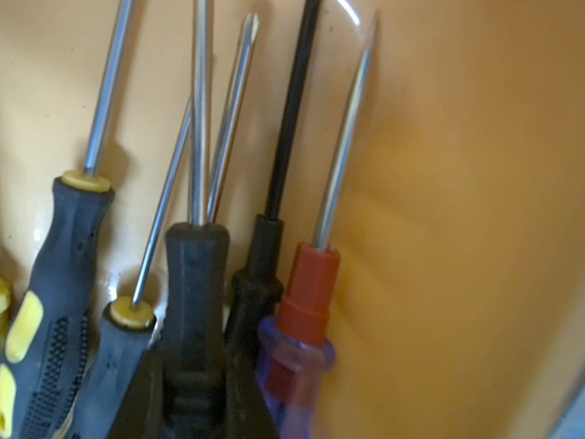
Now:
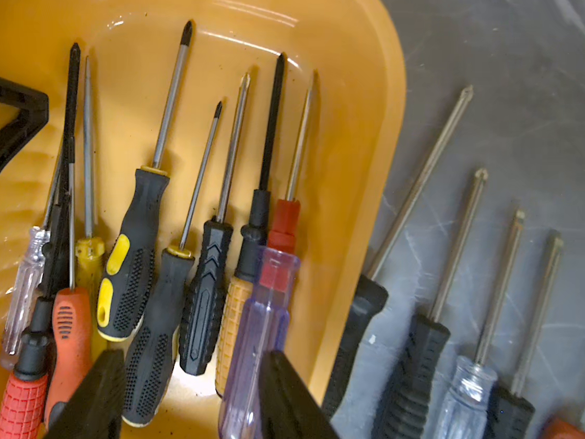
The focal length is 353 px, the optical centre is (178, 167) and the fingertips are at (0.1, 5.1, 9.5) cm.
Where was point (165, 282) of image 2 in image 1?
[106, 367]
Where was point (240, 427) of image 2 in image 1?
out of view
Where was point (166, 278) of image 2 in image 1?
[108, 360]
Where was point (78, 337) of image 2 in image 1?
out of view
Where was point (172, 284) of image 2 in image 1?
[118, 371]
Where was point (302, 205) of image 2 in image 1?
[343, 253]
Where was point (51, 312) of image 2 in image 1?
out of view
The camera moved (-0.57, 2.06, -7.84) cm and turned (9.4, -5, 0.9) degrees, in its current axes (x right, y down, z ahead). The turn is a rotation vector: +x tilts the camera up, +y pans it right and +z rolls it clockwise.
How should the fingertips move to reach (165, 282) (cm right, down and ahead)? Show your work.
Same point in image 1: (106, 367)
Lens distortion: small
Corrected for the turn = (106, 367) rotated by (-9.4, 5, -0.9) degrees = (135, 449)
Disparity in y = 449 − 282 = 167 px
Pixels from centre = 449 − 167 = 282 px
Depth = (focal length × move down − pixels from centre × move ahead) / disparity = (353 × 2.06 − 282 × (-7.84)) / 167 = (727.18 − (-2210.88)) / 167 = 2938.06 / 167 = 17.6 cm
Right of the camera ≈ -0.7 cm
Down from the camera ≈ 5.3 cm
From the fingertips = (right, down, depth) − fingertips = (-0.7, 5.3, 17.6) − (0.1, 5.1, 9.5) = (-0.8, 0.2, 8.1) cm
If I closed now, would that point be between the fingertips? no
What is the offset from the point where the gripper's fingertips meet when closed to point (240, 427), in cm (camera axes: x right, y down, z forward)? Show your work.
Same point in image 1: out of view, so can't triangulate
Estimated depth ≈ 14.8 cm
Right of the camera ≈ 2.6 cm
Down from the camera ≈ 10.2 cm
From the fingertips = (right, down, depth) − fingertips = (2.6, 10.2, 14.8) − (0.1, 5.1, 9.5) = (2.5, 5.1, 5.3) cm
If I closed now, would that point be between the fingertips? no
